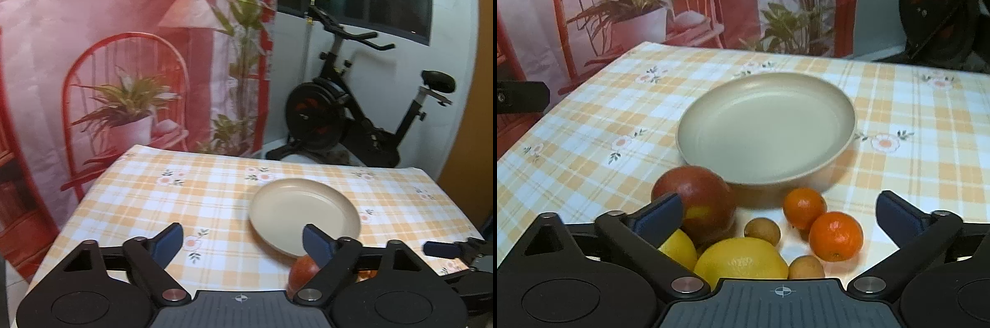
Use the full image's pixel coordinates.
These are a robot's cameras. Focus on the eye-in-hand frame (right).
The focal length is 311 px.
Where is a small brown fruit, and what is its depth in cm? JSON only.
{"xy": [762, 230], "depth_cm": 23.8}
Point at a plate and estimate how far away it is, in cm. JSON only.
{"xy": [767, 128], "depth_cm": 37.0}
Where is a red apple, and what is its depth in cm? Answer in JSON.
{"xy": [696, 199], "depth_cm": 22.7}
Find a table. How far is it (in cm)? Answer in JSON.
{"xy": [960, 130], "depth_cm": 33.7}
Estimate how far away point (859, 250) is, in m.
0.237
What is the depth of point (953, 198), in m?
0.263
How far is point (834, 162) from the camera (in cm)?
32.3
